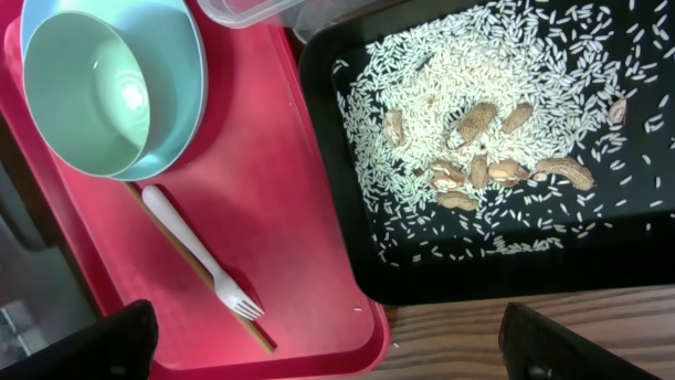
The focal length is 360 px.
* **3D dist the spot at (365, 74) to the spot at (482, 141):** 9.0 centimetres
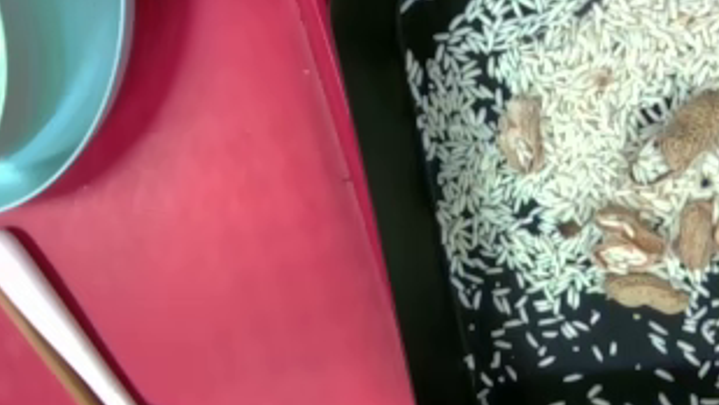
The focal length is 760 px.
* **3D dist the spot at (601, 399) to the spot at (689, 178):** 8.4 centimetres
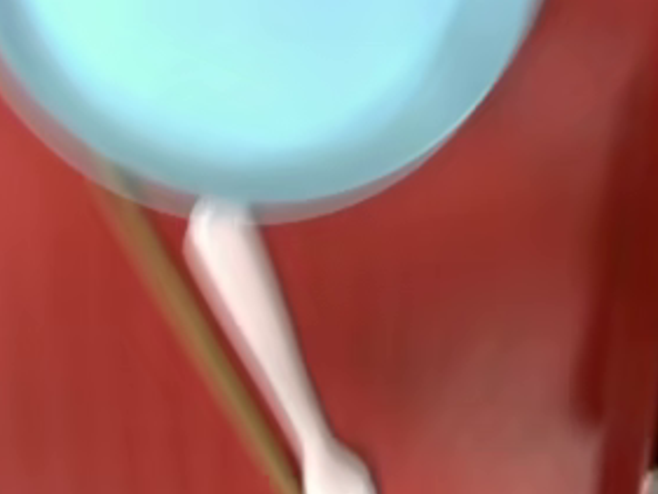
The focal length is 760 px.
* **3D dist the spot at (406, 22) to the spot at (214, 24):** 6.5 centimetres
